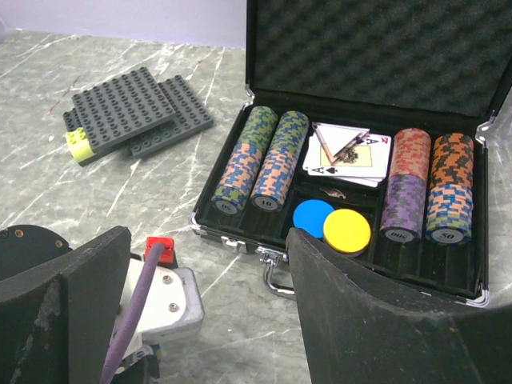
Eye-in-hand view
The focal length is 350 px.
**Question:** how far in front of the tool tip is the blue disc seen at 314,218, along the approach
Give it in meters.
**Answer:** Still 0.154 m.

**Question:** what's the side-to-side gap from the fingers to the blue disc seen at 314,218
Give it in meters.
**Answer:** Just about 0.113 m to the right.

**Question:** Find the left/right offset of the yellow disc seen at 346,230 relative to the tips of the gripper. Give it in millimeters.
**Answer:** Looks like 143 mm to the right.

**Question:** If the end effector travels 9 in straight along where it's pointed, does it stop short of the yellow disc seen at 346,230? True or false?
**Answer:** false

